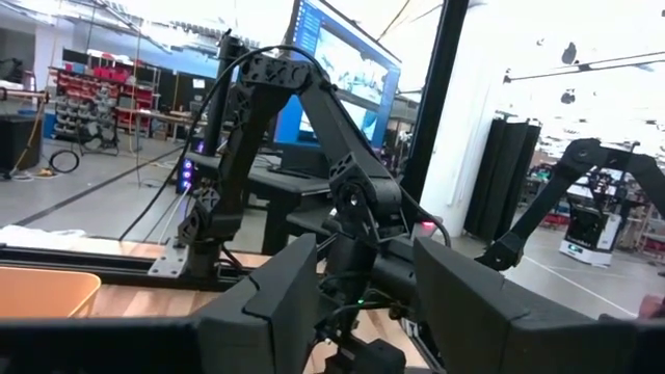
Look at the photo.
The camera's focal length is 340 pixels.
**Question:** Estimate depth: the spot at (476,52).
**Answer:** 3.61 meters

**Question:** how far away is the spot at (476,320) from the camera in this shot
**Answer:** 0.07 meters

**Question:** the camera and the spot at (196,59) less than 9.8 meters apart? Answer yes or no.
**Answer:** yes

**Question:** For my depth test, please say which of the spot at (477,321) and the spot at (123,287) is the farther object.
**Answer:** the spot at (123,287)

